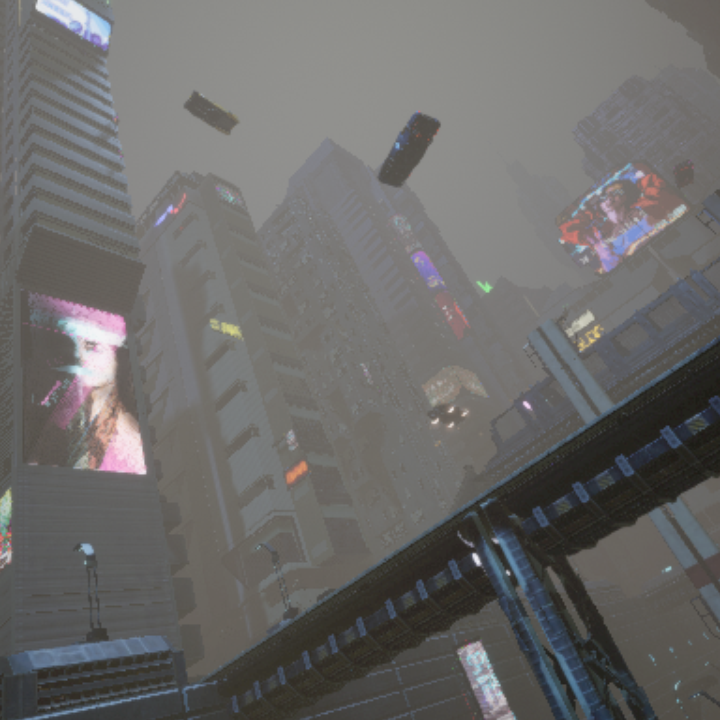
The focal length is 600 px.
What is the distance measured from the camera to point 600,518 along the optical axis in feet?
54.1

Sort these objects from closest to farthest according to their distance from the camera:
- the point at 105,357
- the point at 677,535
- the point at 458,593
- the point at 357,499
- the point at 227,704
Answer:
1. the point at 458,593
2. the point at 227,704
3. the point at 677,535
4. the point at 105,357
5. the point at 357,499

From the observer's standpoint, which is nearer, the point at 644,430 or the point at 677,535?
the point at 644,430

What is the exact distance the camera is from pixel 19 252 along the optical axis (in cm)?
4321

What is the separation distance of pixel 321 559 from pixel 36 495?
101 ft

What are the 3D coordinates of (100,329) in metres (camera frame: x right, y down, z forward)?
(-23.57, -3.01, 53.53)

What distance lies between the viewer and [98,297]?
1851 inches

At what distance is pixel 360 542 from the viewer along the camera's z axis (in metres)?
63.1

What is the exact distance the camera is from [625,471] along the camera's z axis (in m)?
15.9

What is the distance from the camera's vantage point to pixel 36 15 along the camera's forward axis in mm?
61574

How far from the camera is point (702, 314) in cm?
3805

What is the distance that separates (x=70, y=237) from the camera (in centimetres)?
4482

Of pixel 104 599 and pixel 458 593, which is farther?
pixel 104 599

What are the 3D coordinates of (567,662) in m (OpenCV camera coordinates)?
(5.13, 7.42, 16.06)

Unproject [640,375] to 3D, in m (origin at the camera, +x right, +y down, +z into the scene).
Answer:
(18.12, 0.80, 39.88)

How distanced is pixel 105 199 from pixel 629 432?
48916 mm

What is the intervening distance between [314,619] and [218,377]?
52.6 m

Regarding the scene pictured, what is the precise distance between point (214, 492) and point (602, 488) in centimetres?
5663

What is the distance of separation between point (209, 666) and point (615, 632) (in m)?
37.8

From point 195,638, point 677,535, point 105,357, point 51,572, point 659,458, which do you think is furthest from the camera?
point 105,357

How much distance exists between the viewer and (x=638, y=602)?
5896 cm

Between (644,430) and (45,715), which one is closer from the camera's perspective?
(644,430)

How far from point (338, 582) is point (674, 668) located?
30.1 meters
